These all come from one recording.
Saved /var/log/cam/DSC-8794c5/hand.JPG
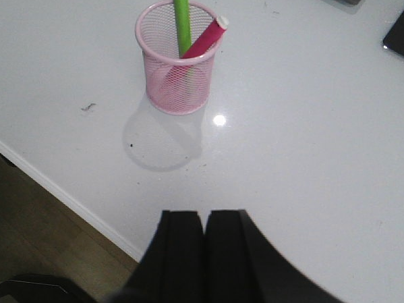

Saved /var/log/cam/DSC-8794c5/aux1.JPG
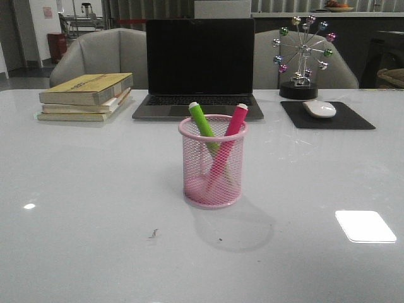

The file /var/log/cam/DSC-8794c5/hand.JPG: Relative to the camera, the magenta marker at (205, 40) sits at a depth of 13.1 inches.
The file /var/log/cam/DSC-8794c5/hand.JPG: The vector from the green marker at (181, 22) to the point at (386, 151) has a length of 11.2 inches.
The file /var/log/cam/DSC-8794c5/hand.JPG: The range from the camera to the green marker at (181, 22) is 13.8 inches.
